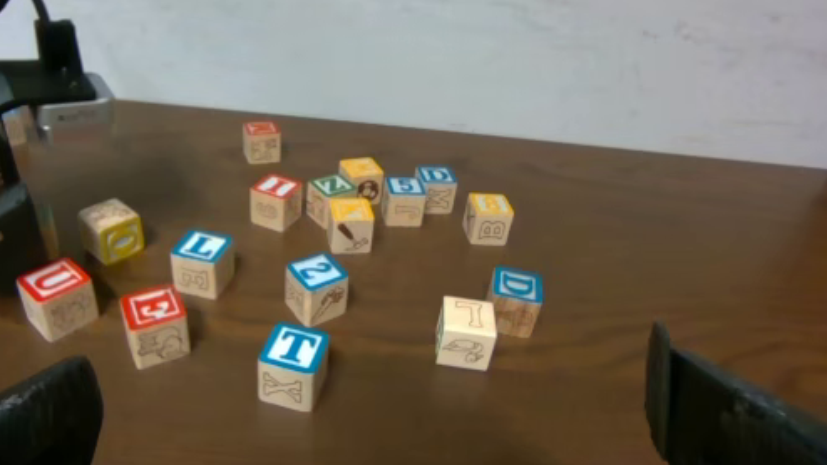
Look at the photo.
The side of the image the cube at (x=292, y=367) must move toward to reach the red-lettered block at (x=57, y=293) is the left.
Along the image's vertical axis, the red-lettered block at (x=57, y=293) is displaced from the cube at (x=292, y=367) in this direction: up.
